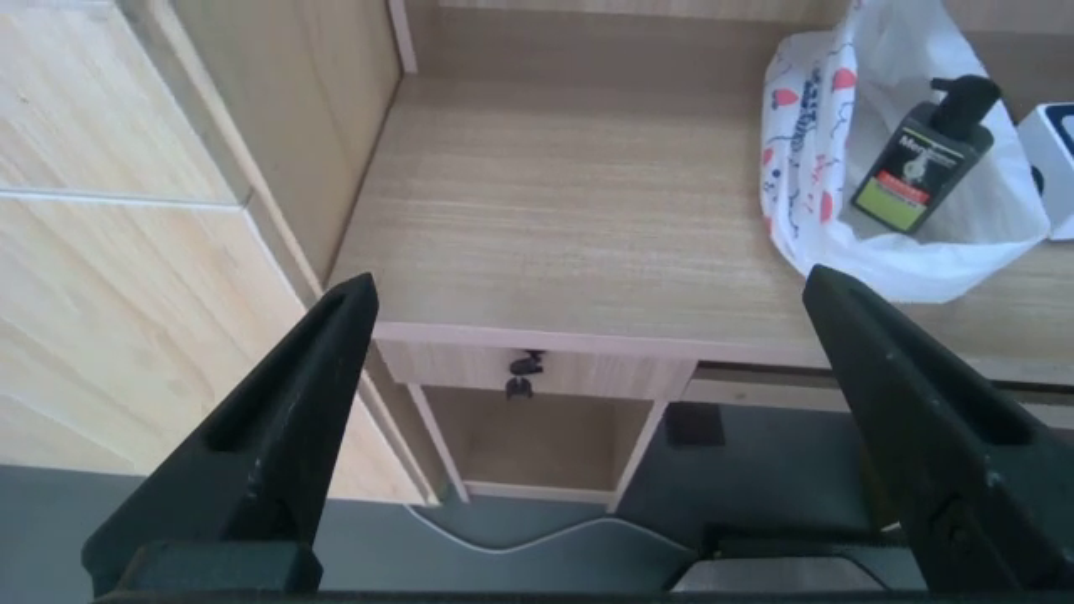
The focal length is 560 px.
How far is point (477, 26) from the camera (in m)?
0.644
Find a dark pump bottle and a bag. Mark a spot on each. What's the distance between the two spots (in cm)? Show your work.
Dark pump bottle: pixel (942, 141), depth ≈ 41.2 cm
Bag: pixel (848, 76), depth ≈ 45.6 cm
Difference in the image plane ≈ 8.1 cm
Depth difference = 45.6 − 41.2 = 4.4 cm
Straight-line distance = √(difference in the image plane² + depth difference²) = √(8.1² + 4.4²) = 9.2 cm
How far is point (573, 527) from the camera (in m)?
0.983
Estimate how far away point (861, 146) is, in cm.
52.7
